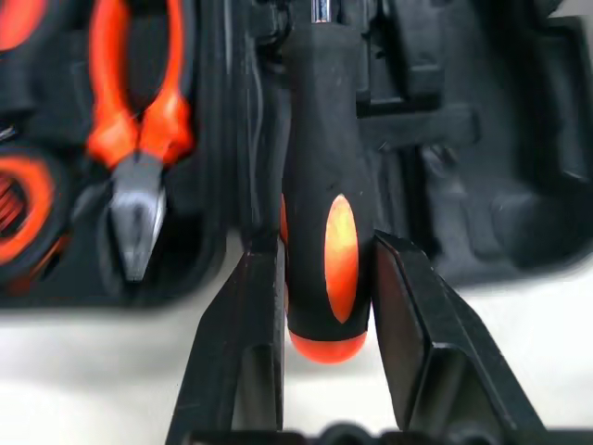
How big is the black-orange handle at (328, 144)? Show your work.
Real size ≈ 8.0 cm
Edges: (328, 23), (328, 362)
Apparent size = 362 - 23 = 339 px
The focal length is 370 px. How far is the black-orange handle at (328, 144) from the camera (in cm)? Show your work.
Depth = focal length × real size / apparent size = 370 × 8.0 / 339 = 8.7 cm
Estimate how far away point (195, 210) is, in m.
0.129
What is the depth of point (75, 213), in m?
0.129
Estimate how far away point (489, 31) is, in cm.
14.8
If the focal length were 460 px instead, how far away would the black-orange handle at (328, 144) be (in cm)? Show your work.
Depth = focal length × real size / apparent size = 460 × 8.0 / 339 = 10.9 cm
